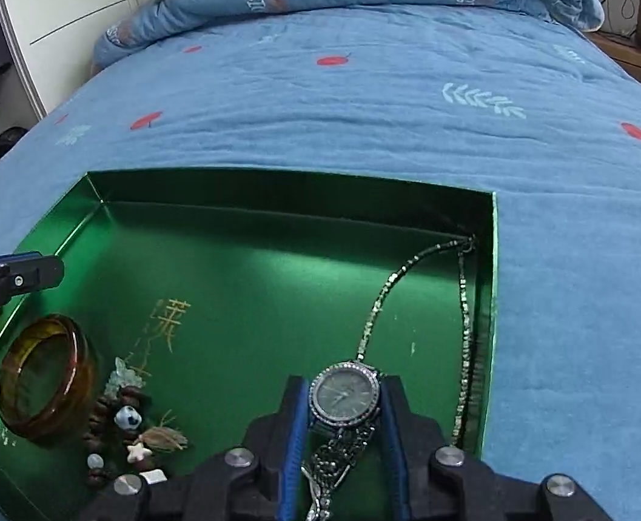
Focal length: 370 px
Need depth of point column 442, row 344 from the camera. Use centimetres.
15.2 cm

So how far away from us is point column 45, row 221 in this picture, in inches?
9.0 in

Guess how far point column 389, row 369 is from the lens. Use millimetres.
148 mm

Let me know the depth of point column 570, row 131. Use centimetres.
27.5 cm

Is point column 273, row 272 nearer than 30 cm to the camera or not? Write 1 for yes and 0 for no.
1

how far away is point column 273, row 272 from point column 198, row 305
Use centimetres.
4.3 cm

